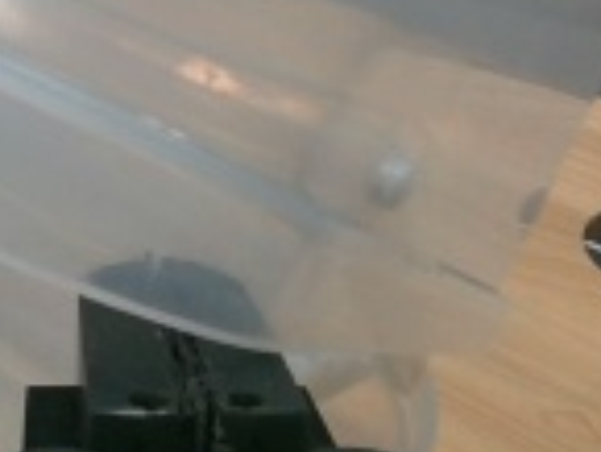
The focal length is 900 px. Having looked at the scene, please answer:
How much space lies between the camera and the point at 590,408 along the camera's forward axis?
1.126 ft

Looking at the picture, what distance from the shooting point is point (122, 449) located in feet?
0.261

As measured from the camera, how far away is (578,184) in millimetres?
427

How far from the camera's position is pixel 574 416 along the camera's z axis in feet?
1.114

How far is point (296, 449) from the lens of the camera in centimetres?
8.3

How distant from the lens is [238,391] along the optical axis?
0.085 metres

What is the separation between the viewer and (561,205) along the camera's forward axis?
1.366 ft

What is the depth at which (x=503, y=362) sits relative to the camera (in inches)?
13.92
